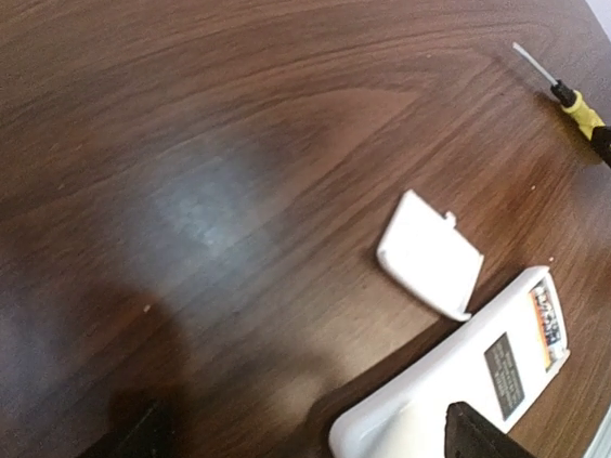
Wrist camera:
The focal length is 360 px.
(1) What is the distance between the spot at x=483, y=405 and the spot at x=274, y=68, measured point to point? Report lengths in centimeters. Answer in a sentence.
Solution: The straight-line distance between the spot at x=483, y=405 and the spot at x=274, y=68 is 15.3 cm.
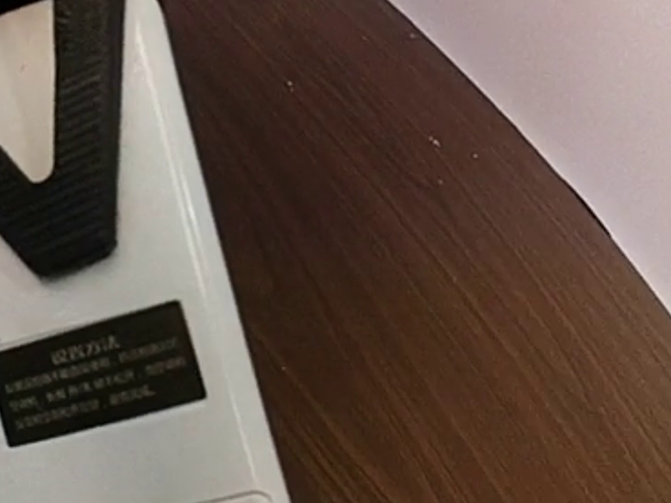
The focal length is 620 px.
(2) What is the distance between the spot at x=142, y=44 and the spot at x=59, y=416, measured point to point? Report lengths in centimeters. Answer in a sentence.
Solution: The straight-line distance between the spot at x=142, y=44 and the spot at x=59, y=416 is 6.7 cm.
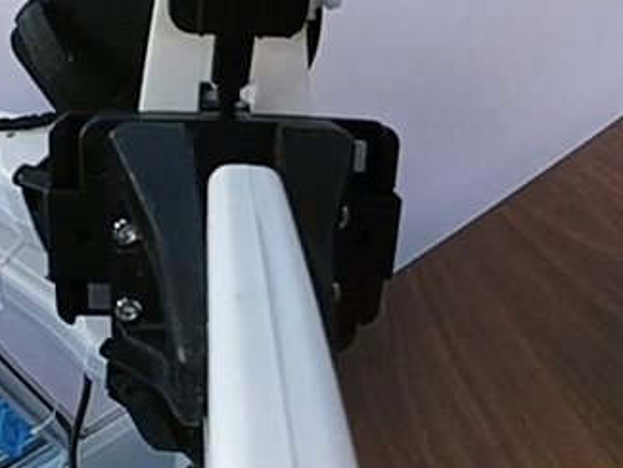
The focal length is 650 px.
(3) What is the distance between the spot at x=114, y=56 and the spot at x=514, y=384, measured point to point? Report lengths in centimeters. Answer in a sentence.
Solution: The straight-line distance between the spot at x=114, y=56 and the spot at x=514, y=384 is 31.0 cm.
